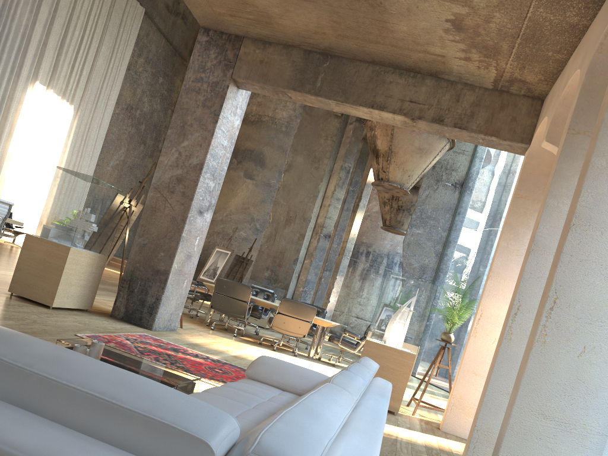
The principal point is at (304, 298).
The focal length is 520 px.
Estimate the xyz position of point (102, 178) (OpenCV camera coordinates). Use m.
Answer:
(-7.12, -4.25, 18.44)

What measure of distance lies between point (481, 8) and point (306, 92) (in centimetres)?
231

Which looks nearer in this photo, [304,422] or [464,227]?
[304,422]

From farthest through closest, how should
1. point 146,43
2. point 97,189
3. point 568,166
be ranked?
point 97,189, point 146,43, point 568,166

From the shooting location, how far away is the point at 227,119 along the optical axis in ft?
22.1

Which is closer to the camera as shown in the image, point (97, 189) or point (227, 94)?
point (227, 94)

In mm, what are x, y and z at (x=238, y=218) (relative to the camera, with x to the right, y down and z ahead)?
(-2584, -3165, 20551)

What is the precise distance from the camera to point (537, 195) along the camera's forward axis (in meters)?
5.80

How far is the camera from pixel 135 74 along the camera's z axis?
60.7 feet

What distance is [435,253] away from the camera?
40.1ft

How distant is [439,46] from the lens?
17.7 feet

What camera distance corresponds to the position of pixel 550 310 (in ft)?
9.83

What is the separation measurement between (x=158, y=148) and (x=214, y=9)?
16.2 meters

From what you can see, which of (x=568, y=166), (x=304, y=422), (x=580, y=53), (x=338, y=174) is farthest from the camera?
(x=338, y=174)

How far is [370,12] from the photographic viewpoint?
5.16 meters

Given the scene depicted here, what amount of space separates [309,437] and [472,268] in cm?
4606

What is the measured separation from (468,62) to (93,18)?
46.3 ft

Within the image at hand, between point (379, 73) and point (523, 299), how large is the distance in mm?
3554

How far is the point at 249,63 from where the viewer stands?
6475 millimetres

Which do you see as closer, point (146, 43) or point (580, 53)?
point (580, 53)

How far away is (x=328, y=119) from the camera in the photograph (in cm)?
1342

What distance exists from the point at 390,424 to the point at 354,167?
10.2m

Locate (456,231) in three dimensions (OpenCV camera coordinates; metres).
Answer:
(6.84, -2.99, 23.35)
